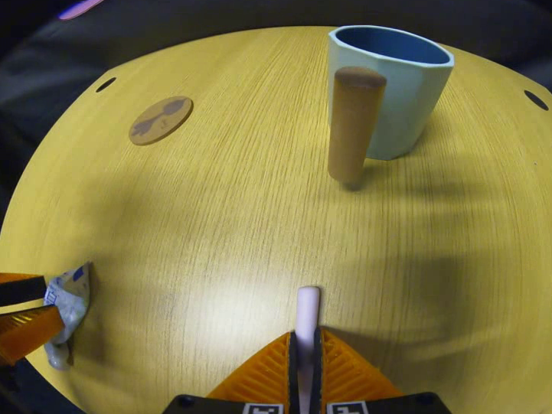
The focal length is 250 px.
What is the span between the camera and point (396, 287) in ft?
0.427

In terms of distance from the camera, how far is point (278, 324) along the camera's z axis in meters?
0.134

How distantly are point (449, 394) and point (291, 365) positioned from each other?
125 mm

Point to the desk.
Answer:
[213,204]

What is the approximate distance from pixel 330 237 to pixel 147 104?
0.298m

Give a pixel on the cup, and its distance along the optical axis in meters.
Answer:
(400,89), 0.109 meters

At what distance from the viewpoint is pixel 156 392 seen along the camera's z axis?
120mm

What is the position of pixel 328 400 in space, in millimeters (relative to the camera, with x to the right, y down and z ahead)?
(16, 79, 61)

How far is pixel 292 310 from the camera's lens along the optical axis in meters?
0.137

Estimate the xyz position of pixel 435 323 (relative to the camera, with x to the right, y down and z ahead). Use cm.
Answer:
(9.9, 8.1, 11.4)

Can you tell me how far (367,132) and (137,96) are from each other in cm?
34.2

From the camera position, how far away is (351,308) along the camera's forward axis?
131mm

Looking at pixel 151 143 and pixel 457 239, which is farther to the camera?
pixel 151 143

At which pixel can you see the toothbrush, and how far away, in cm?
(307, 311), 12.9 cm

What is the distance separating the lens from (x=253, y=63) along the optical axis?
0.880ft

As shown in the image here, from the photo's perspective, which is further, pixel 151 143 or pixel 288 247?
pixel 151 143

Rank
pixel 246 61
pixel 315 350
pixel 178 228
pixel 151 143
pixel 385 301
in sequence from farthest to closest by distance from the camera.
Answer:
pixel 246 61 > pixel 151 143 > pixel 178 228 > pixel 385 301 > pixel 315 350

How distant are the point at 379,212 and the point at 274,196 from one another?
0.242ft

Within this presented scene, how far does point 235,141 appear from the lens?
204 mm

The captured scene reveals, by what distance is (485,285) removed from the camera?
11.5 centimetres

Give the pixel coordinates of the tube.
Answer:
(67, 308)
